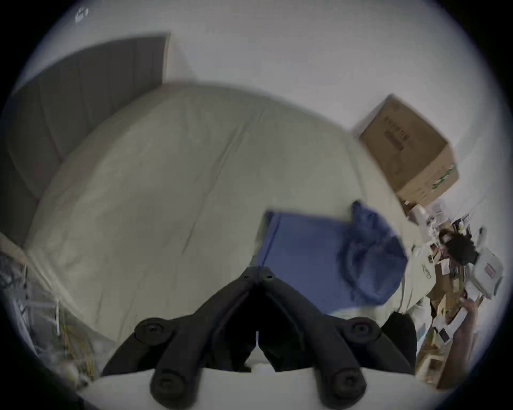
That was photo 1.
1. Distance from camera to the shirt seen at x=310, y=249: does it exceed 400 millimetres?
No
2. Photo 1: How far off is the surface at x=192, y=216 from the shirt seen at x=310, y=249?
231 millimetres
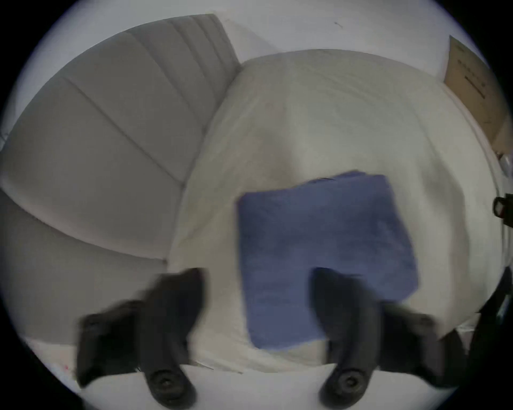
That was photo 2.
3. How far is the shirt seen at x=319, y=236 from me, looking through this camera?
177 millimetres
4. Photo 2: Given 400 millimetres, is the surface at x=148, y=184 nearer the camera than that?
Yes
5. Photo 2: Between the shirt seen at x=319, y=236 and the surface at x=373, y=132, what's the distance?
220 millimetres
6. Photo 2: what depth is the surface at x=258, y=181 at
230 millimetres
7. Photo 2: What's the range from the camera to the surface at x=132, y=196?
191 millimetres
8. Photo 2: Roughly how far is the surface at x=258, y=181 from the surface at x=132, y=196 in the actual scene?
208 millimetres
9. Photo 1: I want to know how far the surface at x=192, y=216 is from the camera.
251 millimetres
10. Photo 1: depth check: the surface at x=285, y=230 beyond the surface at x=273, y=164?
No
